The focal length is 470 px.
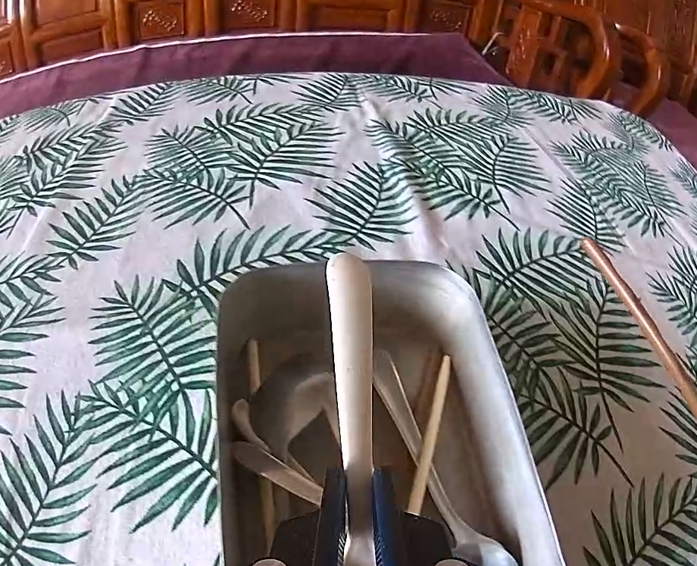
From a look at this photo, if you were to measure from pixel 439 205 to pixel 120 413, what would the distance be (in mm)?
270

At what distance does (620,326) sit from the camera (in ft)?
0.965

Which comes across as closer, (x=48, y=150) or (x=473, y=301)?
(x=473, y=301)

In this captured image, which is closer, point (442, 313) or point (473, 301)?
point (473, 301)

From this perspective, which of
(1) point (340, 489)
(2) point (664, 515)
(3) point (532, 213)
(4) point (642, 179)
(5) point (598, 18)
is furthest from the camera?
(5) point (598, 18)

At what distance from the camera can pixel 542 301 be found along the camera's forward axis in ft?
0.982

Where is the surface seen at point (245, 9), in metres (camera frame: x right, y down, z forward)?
(-0.248, -0.682, 0.985)

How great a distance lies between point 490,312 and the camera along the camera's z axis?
0.287 meters

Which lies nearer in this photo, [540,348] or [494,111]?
[540,348]

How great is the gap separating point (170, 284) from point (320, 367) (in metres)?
0.116

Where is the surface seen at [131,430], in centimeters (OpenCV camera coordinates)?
(-11.2, 7.1, 21.0)

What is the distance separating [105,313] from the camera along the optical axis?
260 millimetres

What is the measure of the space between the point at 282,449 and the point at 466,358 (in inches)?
4.05

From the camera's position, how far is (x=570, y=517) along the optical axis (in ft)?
0.649

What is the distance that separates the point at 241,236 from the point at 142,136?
0.635 ft

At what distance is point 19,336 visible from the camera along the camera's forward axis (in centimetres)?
23.9

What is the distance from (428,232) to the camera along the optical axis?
0.334m

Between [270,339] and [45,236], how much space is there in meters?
0.213

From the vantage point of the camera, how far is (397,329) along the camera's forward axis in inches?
10.10

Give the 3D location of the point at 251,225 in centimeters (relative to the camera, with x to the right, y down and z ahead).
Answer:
(-6.8, -4.2, 32.2)

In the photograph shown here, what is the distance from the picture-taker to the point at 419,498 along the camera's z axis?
18.5 cm

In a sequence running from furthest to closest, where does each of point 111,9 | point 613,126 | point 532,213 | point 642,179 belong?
point 111,9
point 613,126
point 642,179
point 532,213

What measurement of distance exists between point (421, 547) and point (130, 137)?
0.445 m
